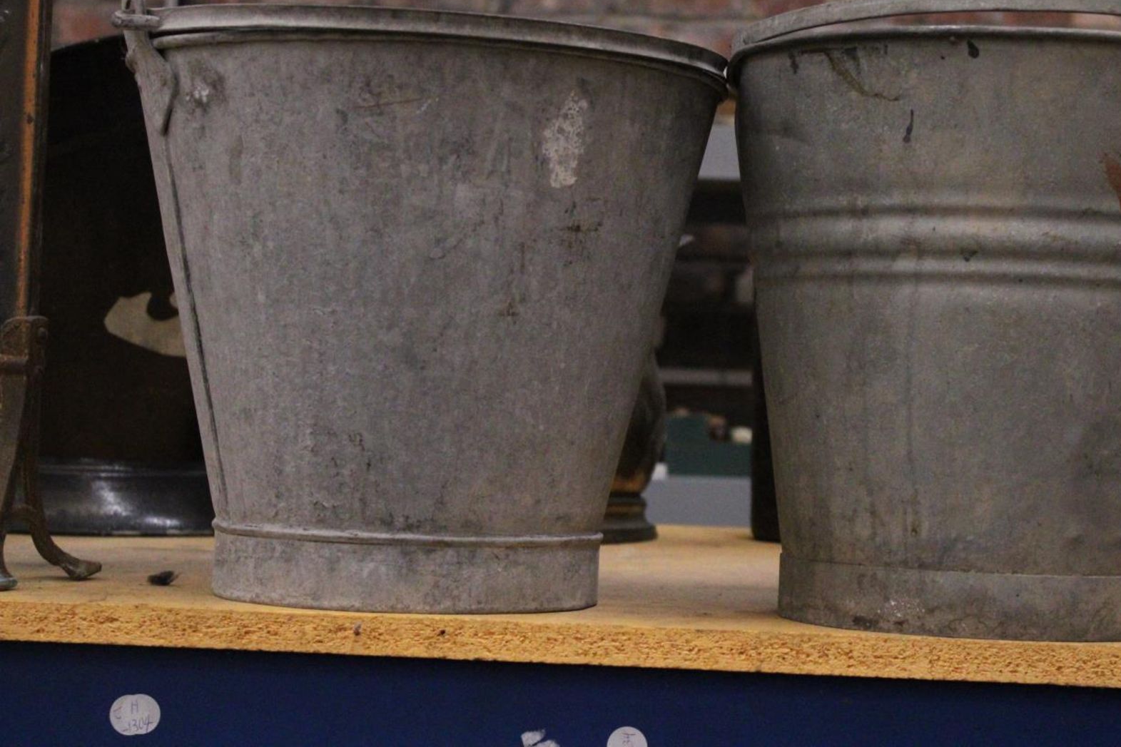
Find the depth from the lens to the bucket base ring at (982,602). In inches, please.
47.5 in
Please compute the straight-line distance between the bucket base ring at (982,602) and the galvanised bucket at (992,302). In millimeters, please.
150 mm
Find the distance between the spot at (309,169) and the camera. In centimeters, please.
121.6 cm
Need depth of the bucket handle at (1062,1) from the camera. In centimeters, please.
120.4 cm
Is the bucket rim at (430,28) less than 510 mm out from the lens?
no
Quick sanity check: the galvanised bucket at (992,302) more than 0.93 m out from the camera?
yes
